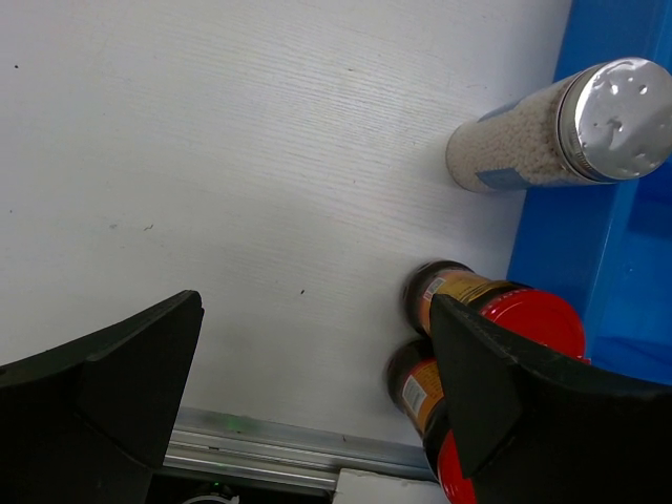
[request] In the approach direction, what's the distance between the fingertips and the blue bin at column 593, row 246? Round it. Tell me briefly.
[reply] 8 cm along the approach axis.
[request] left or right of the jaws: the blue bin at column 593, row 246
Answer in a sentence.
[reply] I'd say right.
